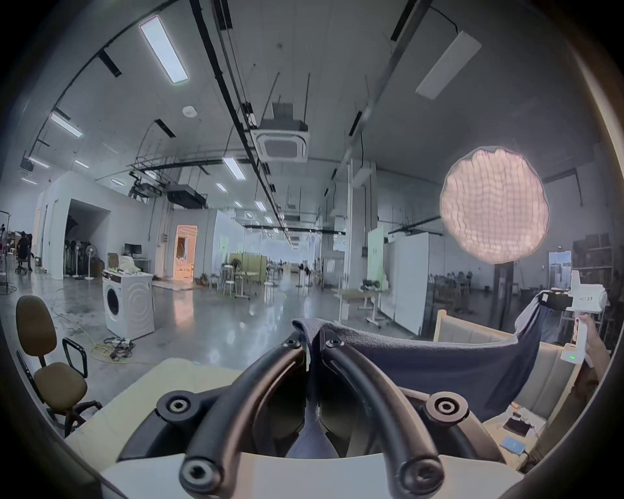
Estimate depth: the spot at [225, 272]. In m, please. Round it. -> 6.08 m
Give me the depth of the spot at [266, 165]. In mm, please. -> 7108 mm
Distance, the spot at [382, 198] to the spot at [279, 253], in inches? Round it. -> 203 in
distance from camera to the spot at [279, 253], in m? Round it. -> 7.85 m
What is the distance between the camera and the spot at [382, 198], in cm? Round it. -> 768 cm
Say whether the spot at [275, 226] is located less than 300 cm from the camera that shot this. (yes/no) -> no
